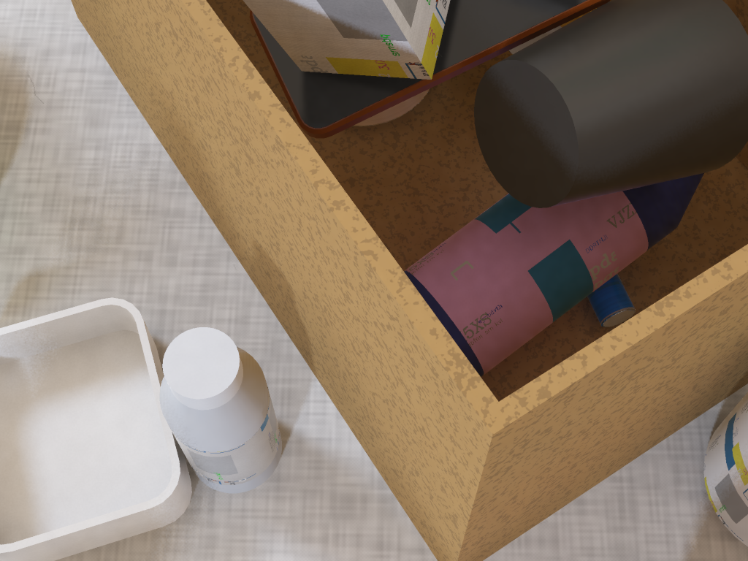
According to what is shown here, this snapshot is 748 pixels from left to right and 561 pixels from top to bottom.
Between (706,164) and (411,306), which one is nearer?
(411,306)

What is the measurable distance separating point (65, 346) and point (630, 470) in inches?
11.09

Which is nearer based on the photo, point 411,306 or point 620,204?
point 411,306

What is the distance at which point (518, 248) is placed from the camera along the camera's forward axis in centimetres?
50.8

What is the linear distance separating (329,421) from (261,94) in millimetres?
224

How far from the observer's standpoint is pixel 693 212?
0.596 metres

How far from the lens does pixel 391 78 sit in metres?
0.465

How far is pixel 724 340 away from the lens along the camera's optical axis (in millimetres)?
416

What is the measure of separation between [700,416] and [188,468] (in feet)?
0.812

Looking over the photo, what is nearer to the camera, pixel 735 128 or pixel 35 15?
pixel 735 128

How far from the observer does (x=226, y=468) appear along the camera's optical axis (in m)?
0.499

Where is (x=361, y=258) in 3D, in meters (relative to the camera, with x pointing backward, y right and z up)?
(-0.349, -0.004, 0.007)

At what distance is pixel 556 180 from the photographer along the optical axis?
1.429 ft

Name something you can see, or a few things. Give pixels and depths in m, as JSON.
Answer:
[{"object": "cup", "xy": [617, 101], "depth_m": 0.424}]

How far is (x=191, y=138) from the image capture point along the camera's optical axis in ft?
1.701

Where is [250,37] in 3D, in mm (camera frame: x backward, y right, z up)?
(-646, -70, 137)

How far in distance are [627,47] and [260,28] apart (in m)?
0.152

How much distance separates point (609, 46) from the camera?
431mm
